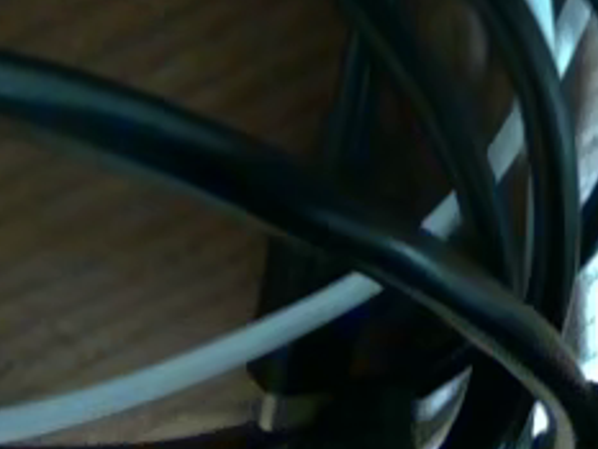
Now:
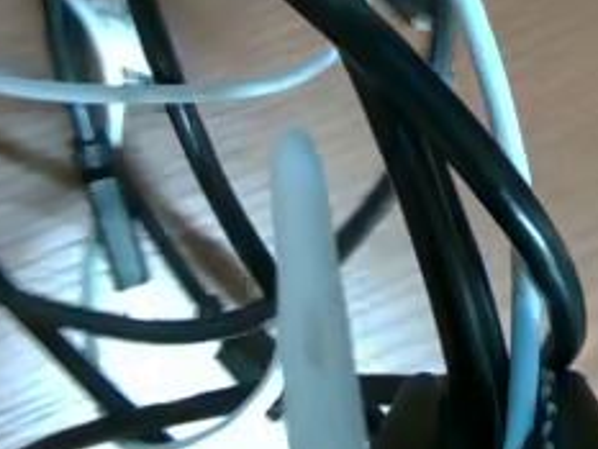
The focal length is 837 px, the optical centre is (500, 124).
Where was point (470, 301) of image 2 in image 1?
moved
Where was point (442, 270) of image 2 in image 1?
on the gripper
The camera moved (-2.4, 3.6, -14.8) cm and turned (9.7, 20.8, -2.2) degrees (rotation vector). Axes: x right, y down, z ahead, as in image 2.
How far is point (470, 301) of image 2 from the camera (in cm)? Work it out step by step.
In image 1: it moved, so can't triangulate
Depth ≈ 8.7 cm
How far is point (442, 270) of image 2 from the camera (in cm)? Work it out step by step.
In image 1: it moves with the camera, so can't triangulate
Depth ≈ 8.8 cm
